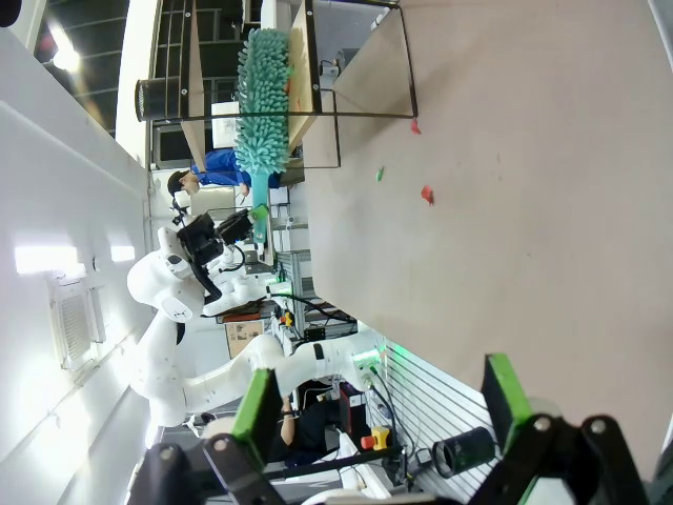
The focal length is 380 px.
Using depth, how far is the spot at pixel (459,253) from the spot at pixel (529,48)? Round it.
Approximately 27 centimetres
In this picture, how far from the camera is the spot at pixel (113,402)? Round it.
Approximately 339 centimetres
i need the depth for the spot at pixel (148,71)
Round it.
Approximately 428 centimetres
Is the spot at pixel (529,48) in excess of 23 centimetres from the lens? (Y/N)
Y
